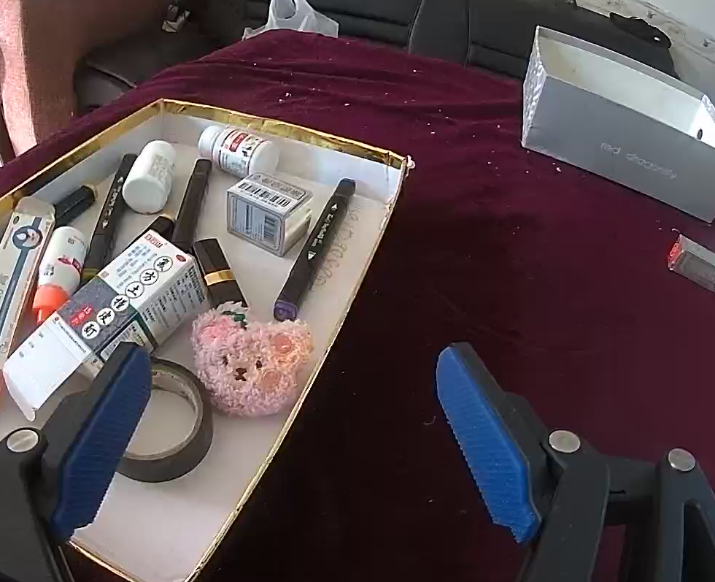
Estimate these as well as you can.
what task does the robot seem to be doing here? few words sorting or packing small items in a box
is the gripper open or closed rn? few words open
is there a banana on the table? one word no
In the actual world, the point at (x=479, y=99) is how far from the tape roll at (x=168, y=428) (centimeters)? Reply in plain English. Somewhere around 54.0 cm.
